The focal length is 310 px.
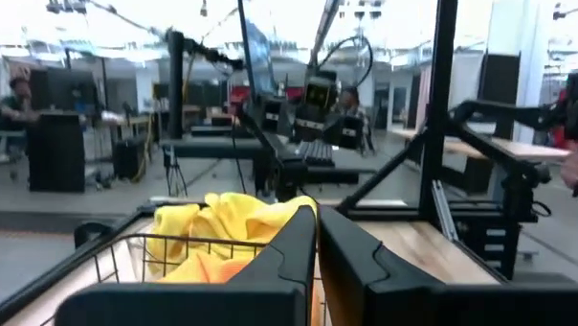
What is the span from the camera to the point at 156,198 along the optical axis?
884 millimetres

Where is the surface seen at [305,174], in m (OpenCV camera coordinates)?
(0.041, 0.027, 0.768)

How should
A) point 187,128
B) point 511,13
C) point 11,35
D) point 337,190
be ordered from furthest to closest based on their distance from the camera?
point 11,35 > point 511,13 > point 187,128 > point 337,190

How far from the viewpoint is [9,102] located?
12.720ft

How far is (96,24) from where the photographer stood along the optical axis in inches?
169.83

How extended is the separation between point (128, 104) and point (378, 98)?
380.0 cm

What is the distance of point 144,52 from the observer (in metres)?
4.390

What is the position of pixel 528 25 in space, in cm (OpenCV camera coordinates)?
(284.1, -162.8, 365.1)

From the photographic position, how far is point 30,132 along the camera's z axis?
150.87 inches

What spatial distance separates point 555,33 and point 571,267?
2926 millimetres

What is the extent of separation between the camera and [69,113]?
3942 millimetres

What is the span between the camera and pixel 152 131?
4.772 metres

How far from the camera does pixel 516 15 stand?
3.670 metres

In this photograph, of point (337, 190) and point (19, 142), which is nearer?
point (337, 190)

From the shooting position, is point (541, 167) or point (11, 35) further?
point (11, 35)

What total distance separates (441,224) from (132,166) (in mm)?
4652

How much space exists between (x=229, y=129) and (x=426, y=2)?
14.457 ft

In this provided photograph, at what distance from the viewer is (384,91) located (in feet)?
15.620

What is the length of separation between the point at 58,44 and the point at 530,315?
5.674m

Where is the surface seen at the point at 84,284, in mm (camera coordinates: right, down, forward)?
(-326, 193, 488)

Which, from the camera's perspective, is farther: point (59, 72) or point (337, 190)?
point (59, 72)

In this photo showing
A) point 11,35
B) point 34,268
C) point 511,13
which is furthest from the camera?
point 11,35

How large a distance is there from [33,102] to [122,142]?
3.726 ft
